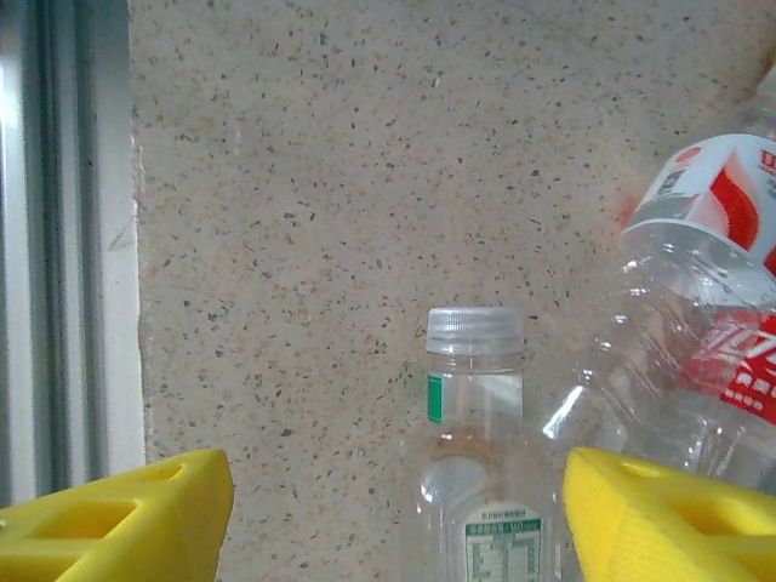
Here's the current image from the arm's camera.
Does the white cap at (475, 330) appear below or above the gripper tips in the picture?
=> above
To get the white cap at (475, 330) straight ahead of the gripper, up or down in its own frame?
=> down
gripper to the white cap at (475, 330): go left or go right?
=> right
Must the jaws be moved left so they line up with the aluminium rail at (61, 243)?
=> yes
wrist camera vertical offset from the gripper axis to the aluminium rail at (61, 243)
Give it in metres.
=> up: 0.001 metres
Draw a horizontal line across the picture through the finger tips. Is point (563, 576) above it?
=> no
